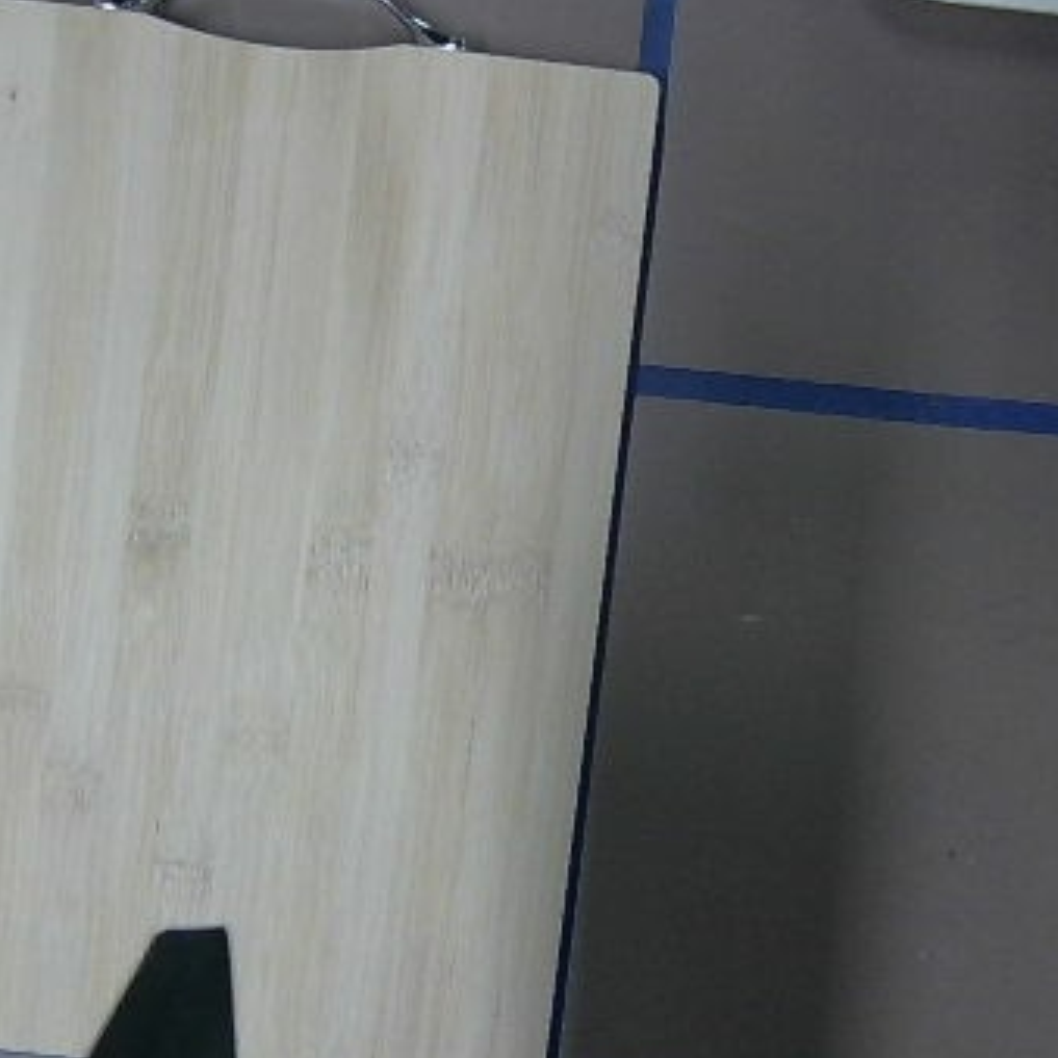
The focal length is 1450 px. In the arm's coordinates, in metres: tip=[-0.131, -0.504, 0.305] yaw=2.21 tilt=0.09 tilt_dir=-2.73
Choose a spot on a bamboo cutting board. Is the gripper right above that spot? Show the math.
Bamboo cutting board: at (244, 332)
Spot straight below the gripper: (577, 600)
Gap right in the image ≈ -0.103 m
Gap up in the image ≈ 0.086 m
Image right, in the arm's axes = (cos(yaw), sin(yaw)) = (cos(2.21), sin(2.21)) = (-0.597, 0.803)
Image up, in the arm's axes = (-sin(yaw), cos(yaw)) = (-0.803, -0.597)
Move = gap right × image right + gap up × image up = -0.103 × (-0.597, 0.803) + 0.086 × (-0.803, -0.597) = (-0.008, -0.134) m
Target = tip + move = (-0.131, -0.504) + (-0.008, -0.134) = (-0.139, -0.638) m
Length of the move = √((-0.008)² + (-0.134)²) = 0.134 m
Lined up (within 0.02 m)? 0.134 ≥ 0.02, so no
